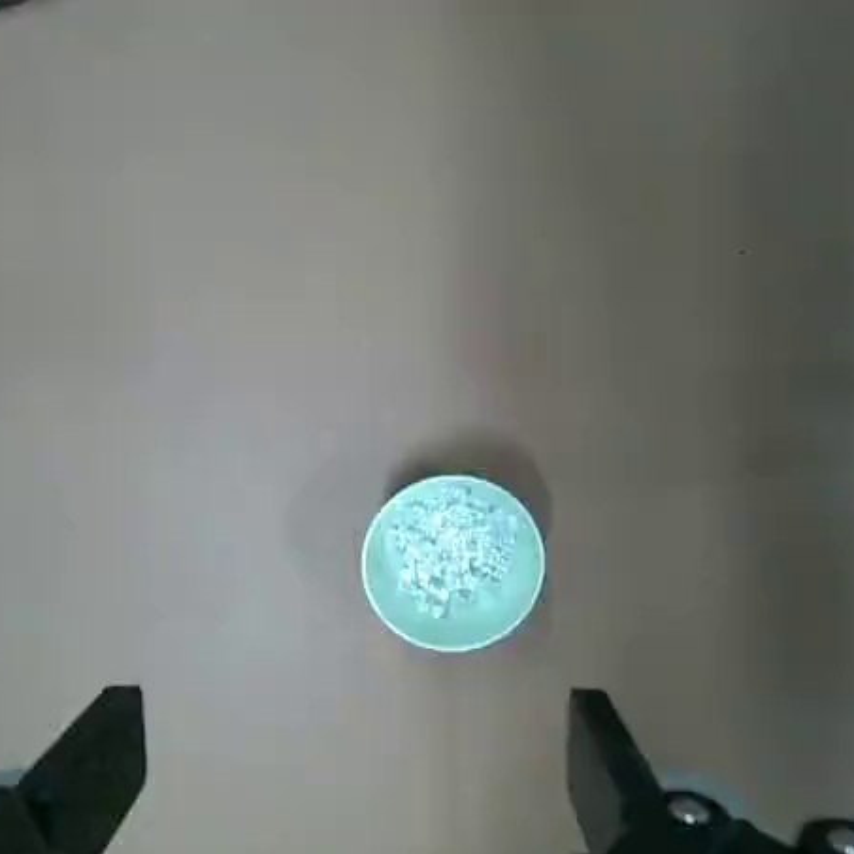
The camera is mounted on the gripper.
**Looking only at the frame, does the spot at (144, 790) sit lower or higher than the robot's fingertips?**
Lower

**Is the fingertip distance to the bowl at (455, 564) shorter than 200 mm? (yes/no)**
No

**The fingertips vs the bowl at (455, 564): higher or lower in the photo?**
Lower

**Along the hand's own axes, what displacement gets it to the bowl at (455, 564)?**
45 mm to the right, 81 mm down and 410 mm forward

